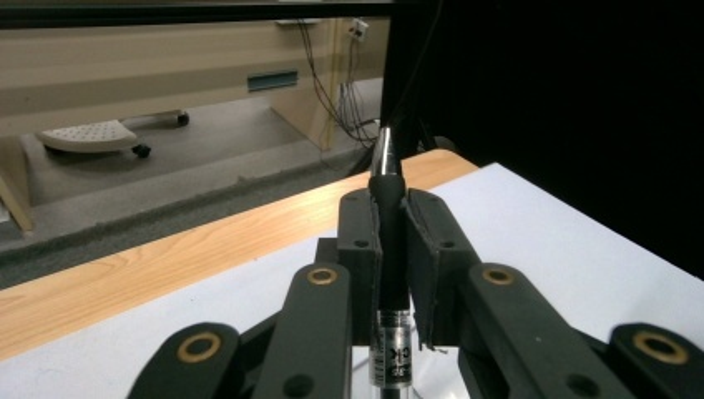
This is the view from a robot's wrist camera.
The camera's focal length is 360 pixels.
Relative to the camera, the pen at pixel (x=391, y=250) sits at a depth of 3.8 inches.
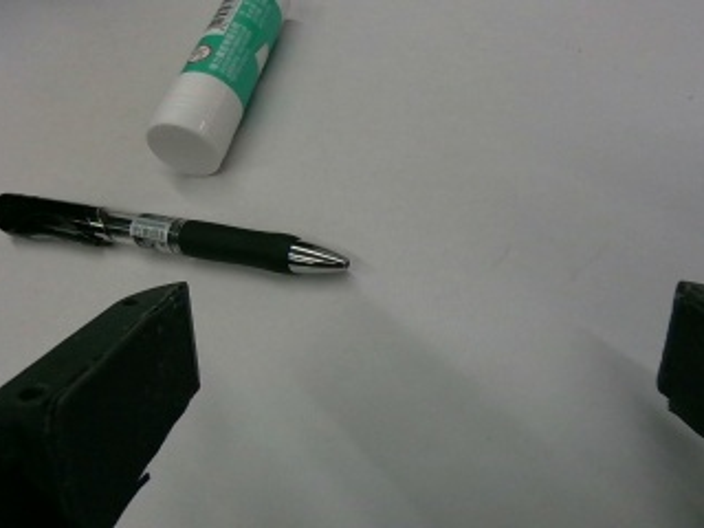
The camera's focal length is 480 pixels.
Relative to the camera, the surface at (x=447, y=168) sits at a depth of 6.0 inches.
